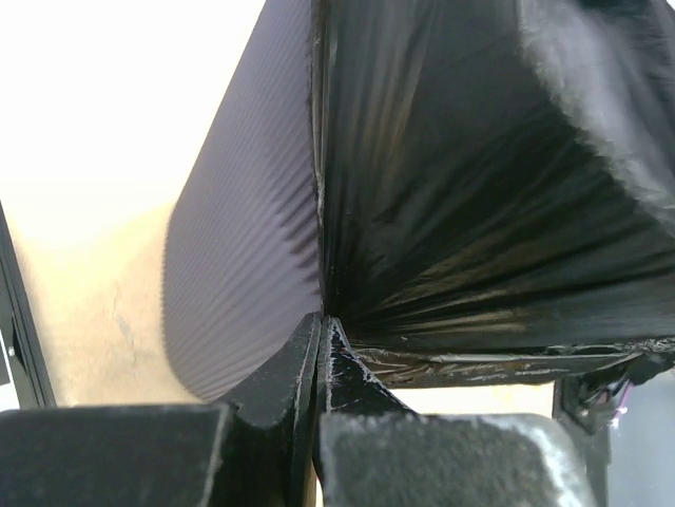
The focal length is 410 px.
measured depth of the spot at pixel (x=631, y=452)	64.2 centimetres.
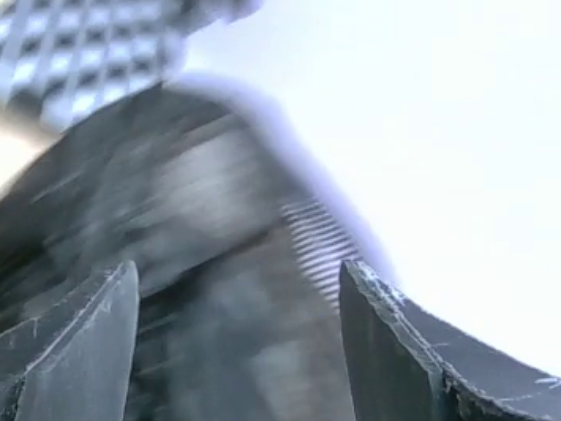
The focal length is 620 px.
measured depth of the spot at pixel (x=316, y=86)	79.9 centimetres.
